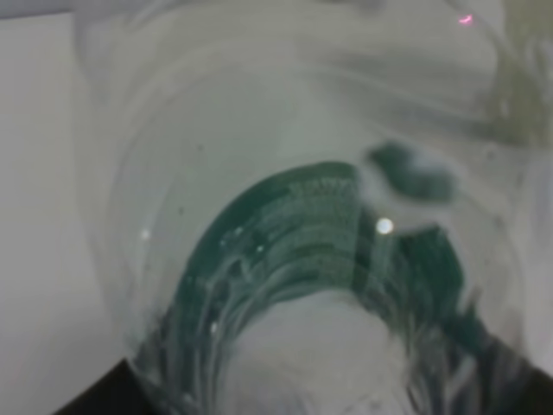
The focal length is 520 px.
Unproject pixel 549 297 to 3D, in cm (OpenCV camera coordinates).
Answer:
(10.7, 3.7, 20.7)

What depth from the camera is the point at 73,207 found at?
225 millimetres

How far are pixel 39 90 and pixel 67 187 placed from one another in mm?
85

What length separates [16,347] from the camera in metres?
0.18

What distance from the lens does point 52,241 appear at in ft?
0.69

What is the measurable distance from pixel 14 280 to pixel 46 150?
78 millimetres

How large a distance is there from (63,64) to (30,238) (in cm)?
13.7

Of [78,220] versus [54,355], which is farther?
[78,220]

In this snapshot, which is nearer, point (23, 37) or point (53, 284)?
point (53, 284)

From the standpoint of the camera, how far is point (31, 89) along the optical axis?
0.948 ft

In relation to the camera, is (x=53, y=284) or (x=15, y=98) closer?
(x=53, y=284)

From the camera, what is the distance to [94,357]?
17.4 centimetres

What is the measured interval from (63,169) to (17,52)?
121mm

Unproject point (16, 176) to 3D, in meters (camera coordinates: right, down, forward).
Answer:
(-0.116, -0.012, 0.239)

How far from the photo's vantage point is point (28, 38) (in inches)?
13.04

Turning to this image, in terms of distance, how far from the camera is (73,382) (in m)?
0.17

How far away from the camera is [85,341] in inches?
7.02
